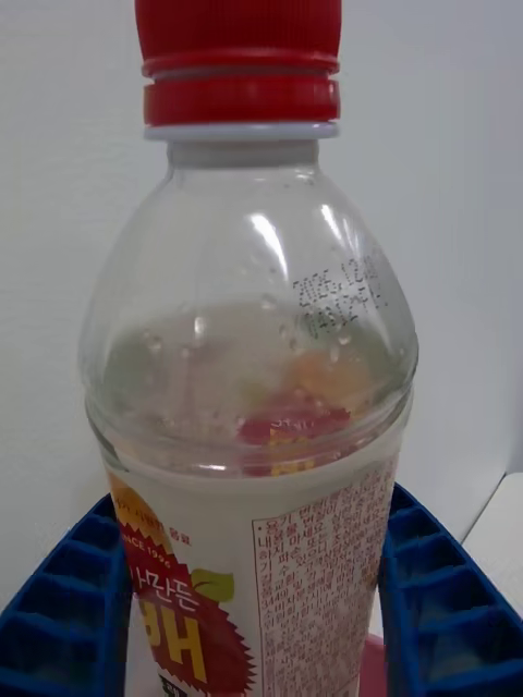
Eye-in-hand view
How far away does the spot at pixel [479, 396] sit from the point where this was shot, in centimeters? 49.0 centimeters.
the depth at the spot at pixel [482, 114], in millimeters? 371 millimeters.
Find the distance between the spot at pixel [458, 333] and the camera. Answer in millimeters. 417 millimeters.
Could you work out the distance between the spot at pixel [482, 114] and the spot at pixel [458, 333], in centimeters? 19.5 centimeters.
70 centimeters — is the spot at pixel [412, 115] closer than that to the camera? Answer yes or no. Yes.
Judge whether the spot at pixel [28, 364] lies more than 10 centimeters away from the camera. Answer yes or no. Yes.
